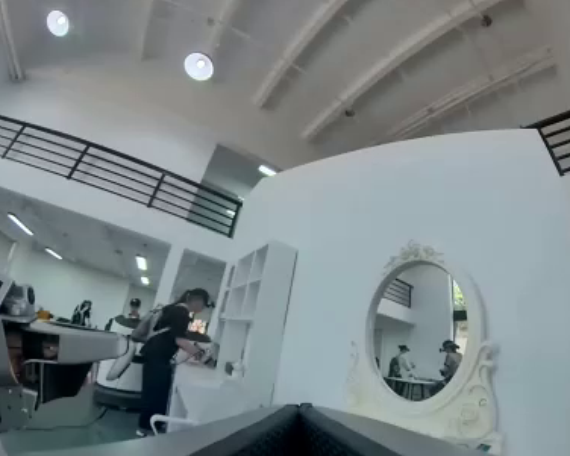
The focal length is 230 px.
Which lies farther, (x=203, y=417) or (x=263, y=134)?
(x=263, y=134)

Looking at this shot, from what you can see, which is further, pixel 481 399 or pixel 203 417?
pixel 203 417

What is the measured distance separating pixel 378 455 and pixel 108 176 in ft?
16.00

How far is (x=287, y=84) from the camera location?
16.169 feet

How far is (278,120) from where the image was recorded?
19.101 ft

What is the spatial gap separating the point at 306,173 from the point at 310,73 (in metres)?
3.50

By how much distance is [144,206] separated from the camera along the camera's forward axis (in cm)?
363.4

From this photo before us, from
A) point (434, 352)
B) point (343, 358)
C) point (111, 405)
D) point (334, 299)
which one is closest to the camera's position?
point (434, 352)

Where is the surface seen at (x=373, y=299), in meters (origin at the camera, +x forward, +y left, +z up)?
(0.984, -0.418, -0.322)

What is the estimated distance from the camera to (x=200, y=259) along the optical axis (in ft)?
13.03

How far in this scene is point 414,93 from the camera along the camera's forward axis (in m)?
4.16

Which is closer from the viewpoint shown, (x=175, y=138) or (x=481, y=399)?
(x=481, y=399)

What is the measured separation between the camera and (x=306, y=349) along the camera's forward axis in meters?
1.26

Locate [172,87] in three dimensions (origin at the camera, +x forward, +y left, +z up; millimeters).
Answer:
(4914, 2583, 3367)

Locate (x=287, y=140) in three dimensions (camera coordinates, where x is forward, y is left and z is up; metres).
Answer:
(5.853, -0.045, 2.235)

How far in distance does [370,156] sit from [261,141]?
4.39m

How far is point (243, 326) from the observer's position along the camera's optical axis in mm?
1923

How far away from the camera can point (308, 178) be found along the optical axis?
235.2cm

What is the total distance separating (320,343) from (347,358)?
0.25m

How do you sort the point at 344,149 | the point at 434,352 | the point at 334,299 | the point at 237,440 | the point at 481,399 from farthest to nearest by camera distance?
the point at 344,149 > the point at 334,299 > the point at 434,352 > the point at 481,399 > the point at 237,440

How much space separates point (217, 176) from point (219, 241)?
1740mm

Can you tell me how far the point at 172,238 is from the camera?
3655mm

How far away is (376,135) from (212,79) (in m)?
3.97
